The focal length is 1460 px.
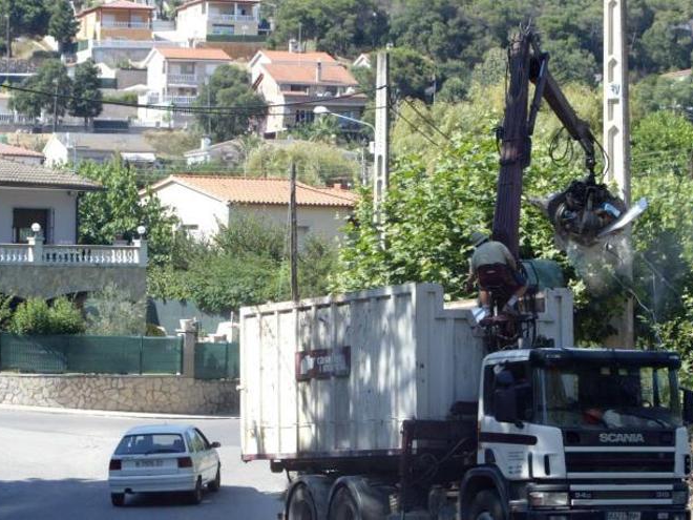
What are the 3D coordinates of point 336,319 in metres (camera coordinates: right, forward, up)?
(-0.13, 18.49, -0.76)

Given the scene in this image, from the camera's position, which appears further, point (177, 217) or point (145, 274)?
point (177, 217)

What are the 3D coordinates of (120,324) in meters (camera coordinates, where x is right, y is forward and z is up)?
(-7.69, 49.69, -2.18)

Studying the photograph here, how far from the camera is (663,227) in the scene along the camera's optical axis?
79.4ft

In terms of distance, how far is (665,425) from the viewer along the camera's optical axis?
15.3m

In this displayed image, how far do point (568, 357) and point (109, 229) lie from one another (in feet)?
193

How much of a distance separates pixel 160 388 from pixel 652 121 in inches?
1566

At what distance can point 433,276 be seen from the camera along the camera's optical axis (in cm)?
2639

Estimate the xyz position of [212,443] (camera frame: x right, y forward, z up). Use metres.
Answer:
(-2.47, 27.01, -3.40)

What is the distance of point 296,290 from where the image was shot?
4361 cm

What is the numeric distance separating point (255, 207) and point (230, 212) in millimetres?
1319

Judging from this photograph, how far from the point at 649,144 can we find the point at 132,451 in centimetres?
5188

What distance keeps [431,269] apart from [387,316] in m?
9.33

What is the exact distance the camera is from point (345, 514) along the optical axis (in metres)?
17.8

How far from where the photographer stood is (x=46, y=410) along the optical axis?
4351 cm

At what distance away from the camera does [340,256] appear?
30.5 m

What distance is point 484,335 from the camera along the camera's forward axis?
16748 mm

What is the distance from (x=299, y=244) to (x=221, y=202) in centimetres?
521

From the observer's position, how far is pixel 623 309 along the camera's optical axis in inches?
945

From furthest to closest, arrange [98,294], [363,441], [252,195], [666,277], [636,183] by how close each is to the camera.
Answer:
[252,195] → [98,294] → [636,183] → [666,277] → [363,441]

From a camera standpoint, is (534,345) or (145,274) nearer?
(534,345)

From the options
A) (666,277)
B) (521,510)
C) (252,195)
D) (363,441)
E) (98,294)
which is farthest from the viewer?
(252,195)

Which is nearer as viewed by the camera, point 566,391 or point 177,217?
point 566,391
